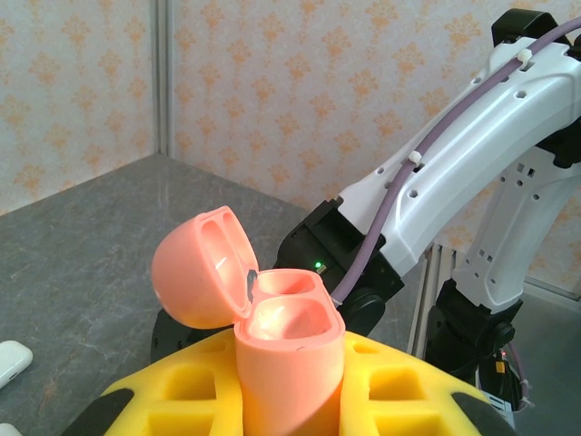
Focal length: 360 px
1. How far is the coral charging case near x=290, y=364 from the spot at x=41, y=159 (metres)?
0.791m
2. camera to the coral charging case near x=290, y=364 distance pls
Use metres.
0.059m
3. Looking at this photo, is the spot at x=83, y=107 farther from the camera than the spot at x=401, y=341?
yes
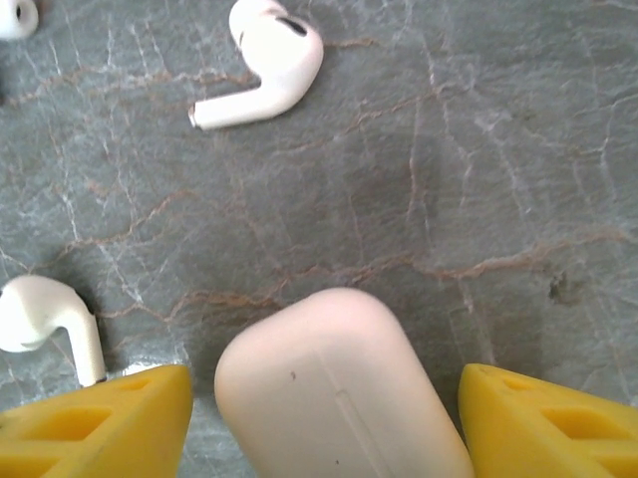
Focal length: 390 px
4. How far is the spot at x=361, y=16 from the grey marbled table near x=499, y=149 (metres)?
0.042m
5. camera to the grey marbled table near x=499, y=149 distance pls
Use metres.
0.085m
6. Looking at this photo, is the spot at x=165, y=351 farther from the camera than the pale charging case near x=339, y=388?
yes
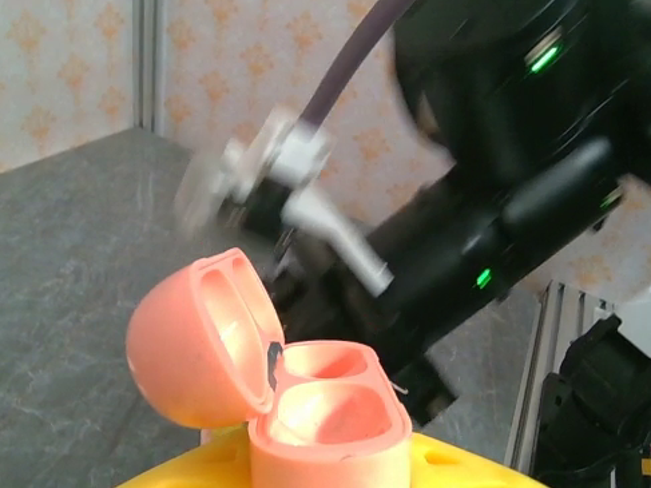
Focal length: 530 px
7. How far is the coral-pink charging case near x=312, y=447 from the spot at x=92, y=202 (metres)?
0.697m
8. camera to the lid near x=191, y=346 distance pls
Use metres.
0.058m
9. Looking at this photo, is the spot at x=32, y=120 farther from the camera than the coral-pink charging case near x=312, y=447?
yes
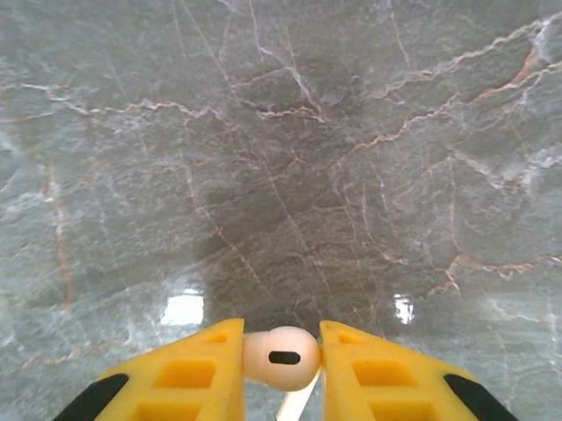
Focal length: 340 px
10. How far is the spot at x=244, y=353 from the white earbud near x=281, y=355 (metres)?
0.009m
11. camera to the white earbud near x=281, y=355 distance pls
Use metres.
0.081m
